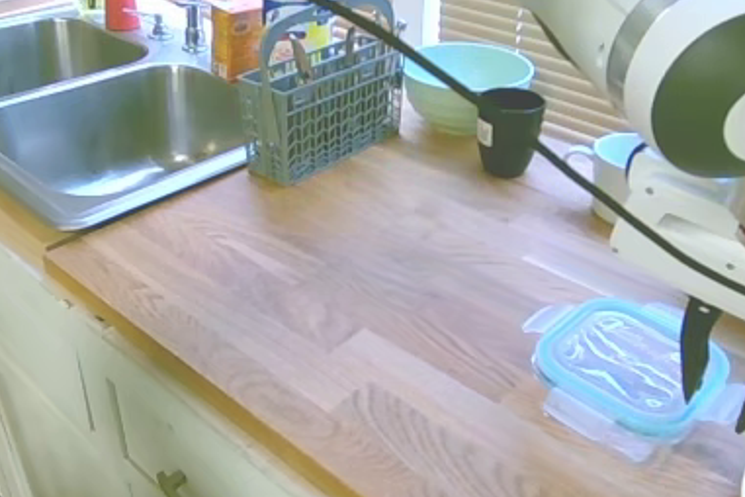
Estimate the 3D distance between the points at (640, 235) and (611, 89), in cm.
15.1
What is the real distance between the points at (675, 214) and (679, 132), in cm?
15.7
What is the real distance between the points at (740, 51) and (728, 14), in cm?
1.7
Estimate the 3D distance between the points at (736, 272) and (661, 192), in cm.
6.5
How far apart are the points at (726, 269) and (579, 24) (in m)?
0.185
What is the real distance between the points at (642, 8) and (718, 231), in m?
0.176
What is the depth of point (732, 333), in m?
0.497
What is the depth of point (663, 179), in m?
0.478
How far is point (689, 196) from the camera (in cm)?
47.0
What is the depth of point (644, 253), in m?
0.509
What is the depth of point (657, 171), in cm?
48.4
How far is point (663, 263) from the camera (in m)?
0.502
